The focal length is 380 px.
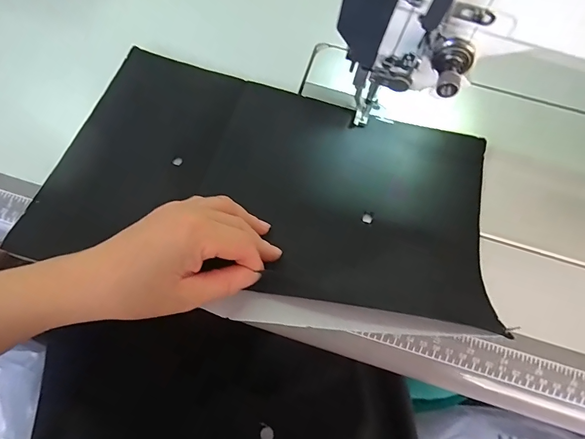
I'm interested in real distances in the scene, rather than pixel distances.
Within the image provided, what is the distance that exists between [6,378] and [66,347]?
0.07 m

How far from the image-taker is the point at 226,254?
0.24 meters

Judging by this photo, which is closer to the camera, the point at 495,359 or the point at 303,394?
the point at 495,359

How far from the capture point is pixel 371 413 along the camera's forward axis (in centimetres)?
40.6

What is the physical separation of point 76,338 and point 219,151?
0.33 meters

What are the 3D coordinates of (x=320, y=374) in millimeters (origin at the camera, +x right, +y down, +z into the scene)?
(32, 177, 432)

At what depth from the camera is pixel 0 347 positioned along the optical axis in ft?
0.74

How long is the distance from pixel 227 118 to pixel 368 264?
0.18 metres

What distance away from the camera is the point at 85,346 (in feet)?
1.47

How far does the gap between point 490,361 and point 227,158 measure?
260 mm

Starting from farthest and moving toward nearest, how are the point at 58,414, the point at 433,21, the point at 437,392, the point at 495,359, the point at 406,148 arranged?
the point at 437,392, the point at 58,414, the point at 406,148, the point at 495,359, the point at 433,21

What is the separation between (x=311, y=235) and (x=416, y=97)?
0.23 m

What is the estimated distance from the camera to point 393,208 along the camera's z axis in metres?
0.33

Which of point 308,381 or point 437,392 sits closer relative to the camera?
point 308,381

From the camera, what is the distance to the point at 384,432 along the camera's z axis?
397 millimetres

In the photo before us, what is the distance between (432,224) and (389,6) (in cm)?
17.1

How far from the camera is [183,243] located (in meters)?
0.22

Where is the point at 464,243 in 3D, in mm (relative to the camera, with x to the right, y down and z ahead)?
(142, 20, 318)

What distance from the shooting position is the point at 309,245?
0.31 meters

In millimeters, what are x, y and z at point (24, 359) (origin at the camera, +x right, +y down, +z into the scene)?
(-349, 182, 470)

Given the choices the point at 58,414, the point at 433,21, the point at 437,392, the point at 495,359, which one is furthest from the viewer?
the point at 437,392

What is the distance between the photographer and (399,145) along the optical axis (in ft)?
1.18

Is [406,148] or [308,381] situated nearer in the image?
[406,148]
